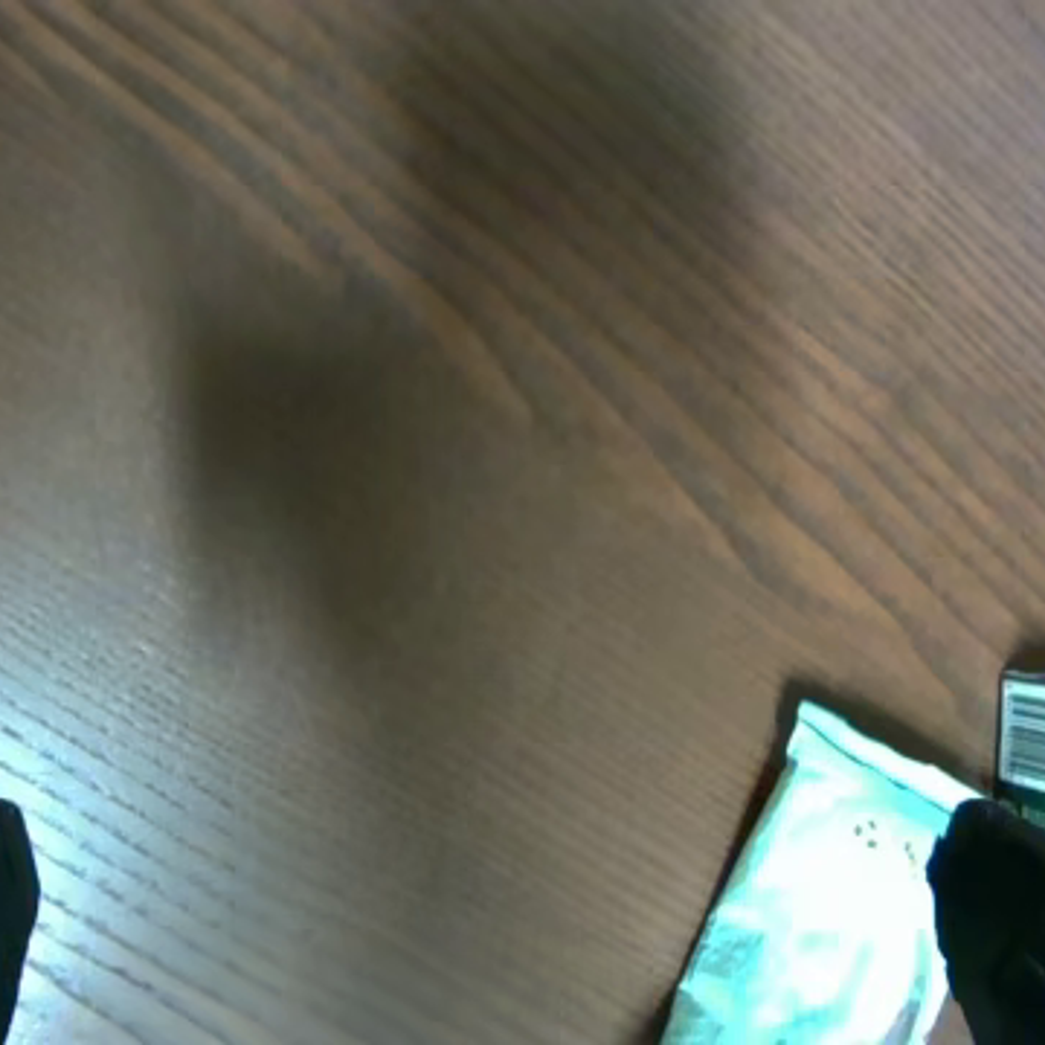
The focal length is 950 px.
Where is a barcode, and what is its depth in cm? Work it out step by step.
Position in the image: (1026, 753)
Edges: (1027, 683), (1027, 785)
Size in pixels = 785 − 683 = 102 px
Real size ≈ 3.0 cm
Depth = focal length × real size ÷ size in pixels = 950 × 3.0 ÷ 102 = 27.9 cm
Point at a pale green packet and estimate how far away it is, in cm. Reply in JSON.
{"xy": [820, 968], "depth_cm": 23.9}
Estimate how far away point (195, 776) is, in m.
0.22
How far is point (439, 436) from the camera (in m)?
0.24
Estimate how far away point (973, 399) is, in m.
0.29
